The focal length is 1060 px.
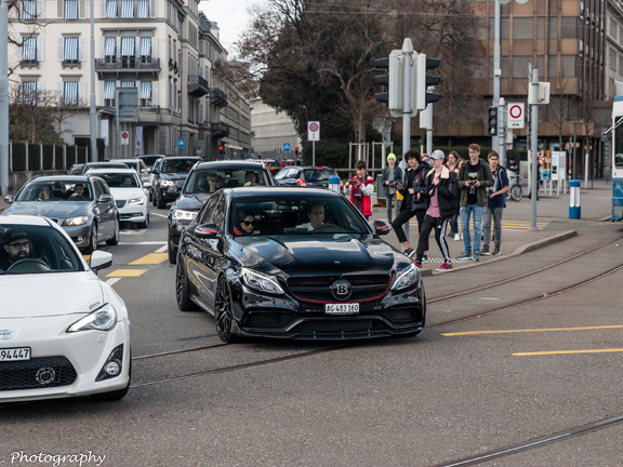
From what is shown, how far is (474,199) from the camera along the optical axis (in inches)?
693

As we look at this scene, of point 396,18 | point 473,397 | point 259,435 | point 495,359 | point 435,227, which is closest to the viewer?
point 259,435

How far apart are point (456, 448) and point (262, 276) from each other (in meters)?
3.49

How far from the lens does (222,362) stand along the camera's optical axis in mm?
8464

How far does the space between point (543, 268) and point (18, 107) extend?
4466 cm

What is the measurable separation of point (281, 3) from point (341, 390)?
2080 inches

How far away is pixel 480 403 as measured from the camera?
22.5 feet

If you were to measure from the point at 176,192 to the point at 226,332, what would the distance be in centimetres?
2693

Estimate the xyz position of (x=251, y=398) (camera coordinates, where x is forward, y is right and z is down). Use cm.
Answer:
(705, -40, 109)

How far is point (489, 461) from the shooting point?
5.47 m

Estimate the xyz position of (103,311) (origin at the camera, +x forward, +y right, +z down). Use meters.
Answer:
(6.69, -1.31, 0.49)

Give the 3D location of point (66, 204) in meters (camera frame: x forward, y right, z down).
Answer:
(19.50, -4.50, -0.53)

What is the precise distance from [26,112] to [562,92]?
40.4 m

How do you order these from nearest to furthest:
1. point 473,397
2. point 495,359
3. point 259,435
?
point 259,435 → point 473,397 → point 495,359

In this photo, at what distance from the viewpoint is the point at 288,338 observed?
9124mm

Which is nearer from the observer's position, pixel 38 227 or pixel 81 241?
pixel 38 227

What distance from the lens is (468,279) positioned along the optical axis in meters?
15.2

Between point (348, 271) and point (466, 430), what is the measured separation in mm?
2959

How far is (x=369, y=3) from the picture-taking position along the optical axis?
2260 inches

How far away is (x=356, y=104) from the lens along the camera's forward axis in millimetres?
57800

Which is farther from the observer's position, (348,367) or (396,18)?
(396,18)

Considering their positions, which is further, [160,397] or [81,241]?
[81,241]

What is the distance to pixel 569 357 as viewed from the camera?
8.65 metres
